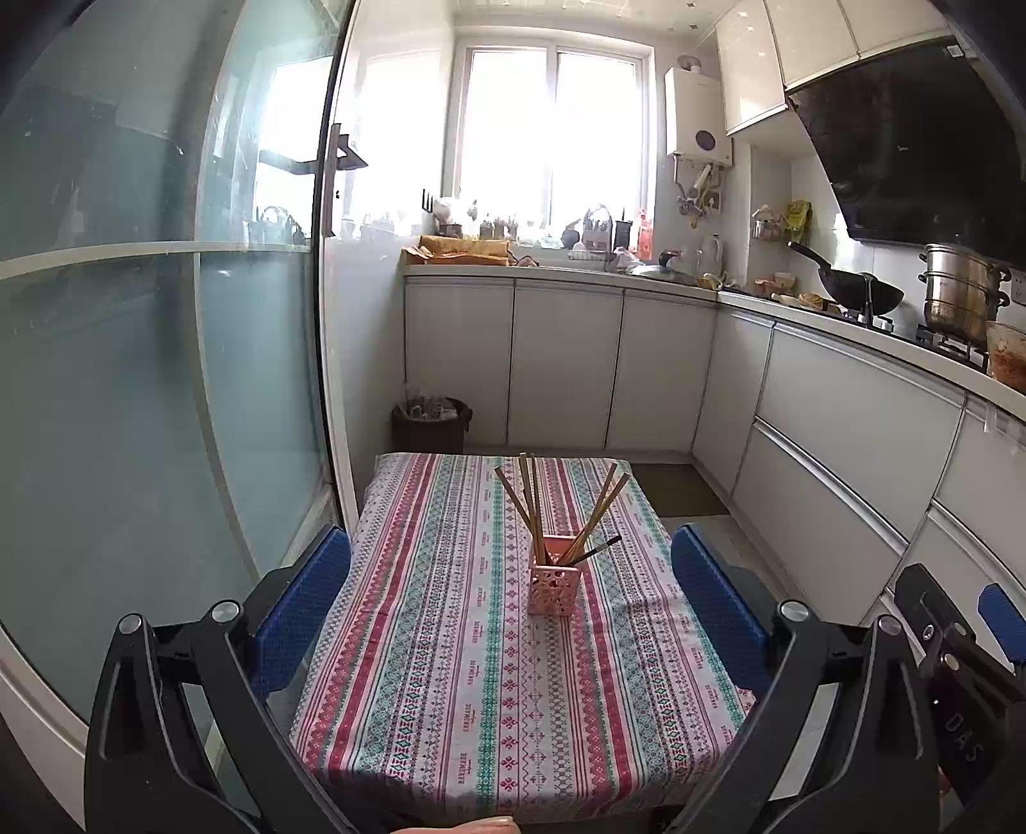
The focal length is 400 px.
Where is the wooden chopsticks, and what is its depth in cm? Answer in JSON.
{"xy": [529, 507], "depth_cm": 55.1}
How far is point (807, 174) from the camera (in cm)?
121.5
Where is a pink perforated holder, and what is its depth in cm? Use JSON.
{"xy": [552, 589], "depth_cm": 51.5}
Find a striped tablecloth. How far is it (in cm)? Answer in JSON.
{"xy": [449, 674], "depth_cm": 42.3}
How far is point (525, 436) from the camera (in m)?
1.586
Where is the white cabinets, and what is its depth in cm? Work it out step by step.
Location: (565, 366)
Endpoints: (558, 445), (569, 289)
Size in pixels = √((569 − 558)² + (445 − 289)²) = 156 px
Actual size ≈ 61.5 cm
Depth = focal length × actual size / size in pixels = 400 × 61.5 / 156 = 157.7 cm
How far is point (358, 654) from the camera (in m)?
0.424
